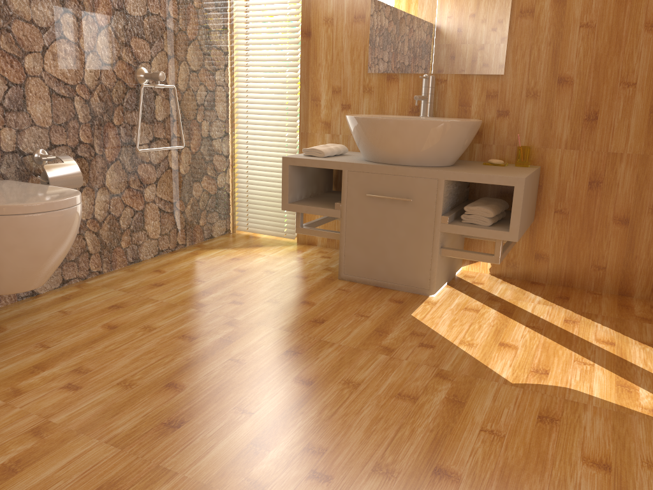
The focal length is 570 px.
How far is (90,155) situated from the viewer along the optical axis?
2.52 meters

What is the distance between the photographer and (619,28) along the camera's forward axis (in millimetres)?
2430

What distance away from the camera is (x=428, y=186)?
245 centimetres

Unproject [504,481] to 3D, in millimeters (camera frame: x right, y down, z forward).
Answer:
(419, 555, 1329)

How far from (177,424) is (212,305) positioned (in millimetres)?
888

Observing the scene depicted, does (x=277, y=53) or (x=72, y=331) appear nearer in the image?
(x=72, y=331)

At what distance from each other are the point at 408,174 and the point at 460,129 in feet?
0.95

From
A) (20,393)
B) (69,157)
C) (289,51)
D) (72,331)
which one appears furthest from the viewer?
(289,51)

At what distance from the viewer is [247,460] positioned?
137cm

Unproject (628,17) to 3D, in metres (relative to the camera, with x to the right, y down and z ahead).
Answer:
(1.29, -0.97, 2.41)

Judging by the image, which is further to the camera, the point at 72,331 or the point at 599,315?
the point at 599,315

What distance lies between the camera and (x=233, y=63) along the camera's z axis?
3335mm

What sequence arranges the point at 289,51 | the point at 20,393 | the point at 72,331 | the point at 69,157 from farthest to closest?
the point at 289,51, the point at 69,157, the point at 72,331, the point at 20,393

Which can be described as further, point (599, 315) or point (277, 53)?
point (277, 53)

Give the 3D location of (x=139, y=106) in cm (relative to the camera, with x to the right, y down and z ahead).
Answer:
(-86, -63, 259)

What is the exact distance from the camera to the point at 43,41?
224cm

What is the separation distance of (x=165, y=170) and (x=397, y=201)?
4.11 ft

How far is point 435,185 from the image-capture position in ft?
7.99

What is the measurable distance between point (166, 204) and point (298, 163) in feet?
2.59

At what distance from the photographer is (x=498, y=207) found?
2.48 metres

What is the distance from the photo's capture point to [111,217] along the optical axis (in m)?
2.68

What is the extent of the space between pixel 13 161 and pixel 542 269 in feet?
7.89

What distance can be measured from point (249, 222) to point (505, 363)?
2009mm
